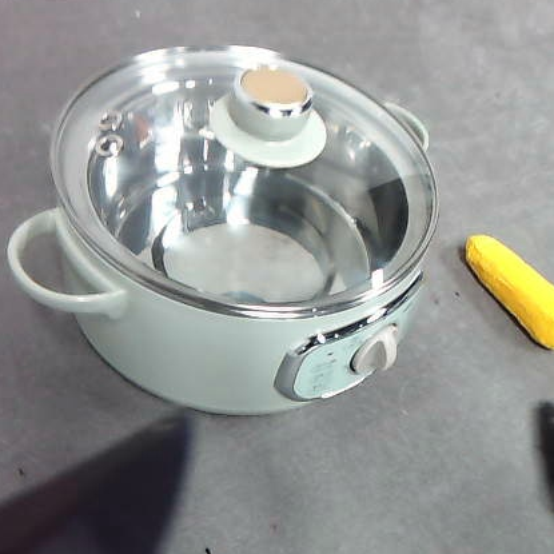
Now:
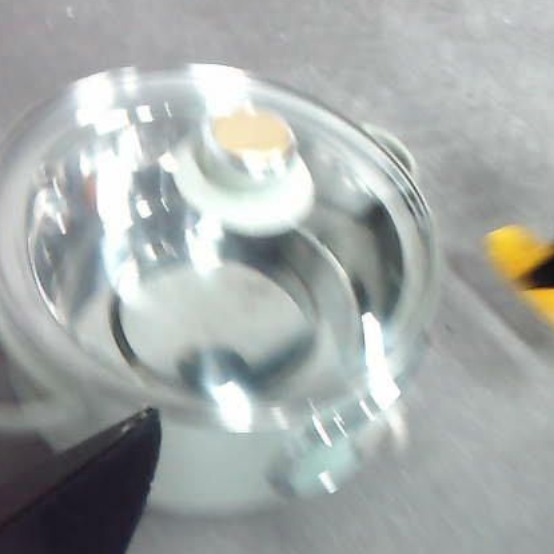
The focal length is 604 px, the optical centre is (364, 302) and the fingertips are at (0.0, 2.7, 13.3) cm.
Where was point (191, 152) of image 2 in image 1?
[224, 104]
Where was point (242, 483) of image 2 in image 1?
[255, 380]
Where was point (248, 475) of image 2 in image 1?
[260, 371]
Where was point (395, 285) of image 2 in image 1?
[399, 233]
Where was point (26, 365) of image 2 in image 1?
[82, 265]
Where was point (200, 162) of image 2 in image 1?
[231, 109]
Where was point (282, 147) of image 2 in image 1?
[300, 103]
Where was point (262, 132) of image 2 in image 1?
[283, 89]
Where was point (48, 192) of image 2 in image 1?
[109, 139]
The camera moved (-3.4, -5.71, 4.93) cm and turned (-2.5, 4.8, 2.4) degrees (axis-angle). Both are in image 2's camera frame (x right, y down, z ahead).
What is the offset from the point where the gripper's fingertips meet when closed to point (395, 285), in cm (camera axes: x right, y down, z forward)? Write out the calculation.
Same point in image 1: (399, 233)
Lens distortion: small
With the camera's turn undone = (399, 233) rotated by (2.5, -4.8, -2.4) degrees = (345, 206)
Parallax in y = 206 − 285 = -79 px
Pixels from centre = 206 − 302 = -96 px
Depth = (focal length × move down − pixels from centre × move ahead) ÷ parallax = (604 × (-5.71) − (-96) × 4.93) ÷ (-79) = (-3448.84 − (-473.28)) ÷ (-79) = -2975.56 ÷ (-79) = 37.7 cm
Right of the camera = (x − centre x) × depth ÷ focal length = (395 − 364) × 37.7 ÷ 604 = 1.9 cm
Down from the camera = (y − centre y) × depth ÷ focal length = (285 − 302) × 37.7 ÷ 604 = -1.1 cm
From the fingertips = (right, down, depth) − fingertips = (1.9, -1.1, 37.7) − (0.0, 2.7, 13.3) = (1.9, -3.8, 24.4) cm
Between the fingers? no
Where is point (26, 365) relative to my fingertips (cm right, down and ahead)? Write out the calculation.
Same point in image 1: (82, 265)
Lens distortion: small
With the camera's turn undone = (82, 265) rotated by (2.5, -4.8, -2.4) degrees = (15, 250)
Parallax in y = 250 − 365 = -115 px
Pixels from centre = 250 − 302 = -52 px
Depth = (focal length × move down − pixels from centre × move ahead) ÷ parallax = (604 × (-5.71) − (-52) × 4.93) ÷ (-115) = (-3448.84 − (-256.36)) ÷ (-115) = -3192.48 ÷ (-115) = 27.8 cm
Right of the camera = (x − centre x) × depth ÷ focal length = (26 − 364) × 27.8 ÷ 604 = -15.6 cm
Down from the camera = (y − centre y) × depth ÷ focal length = (365 − 302) × 27.8 ÷ 604 = 2.9 cm
From the fingertips = (right, down, depth) − fingertips = (-15.6, 2.9, 27.8) − (0.0, 2.7, 13.3) = (-15.6, 0.2, 14.5) cm
Between the fingers? no
